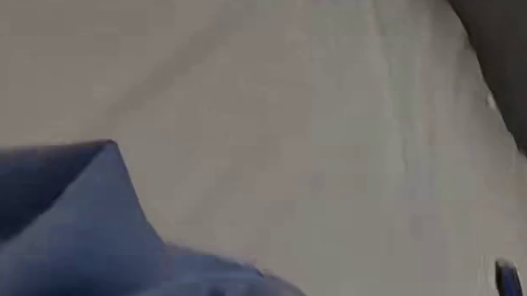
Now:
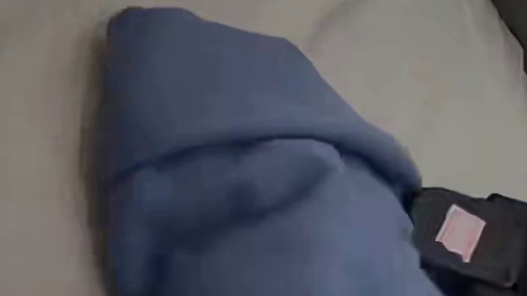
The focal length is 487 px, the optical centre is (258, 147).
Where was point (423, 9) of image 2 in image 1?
[251, 51]
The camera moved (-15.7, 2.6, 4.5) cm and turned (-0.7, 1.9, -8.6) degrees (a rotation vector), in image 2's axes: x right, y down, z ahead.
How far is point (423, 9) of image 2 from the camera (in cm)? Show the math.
Match in image 1: (251, 51)
Lens distortion: too large to triangulate
Depth ≈ 41.5 cm
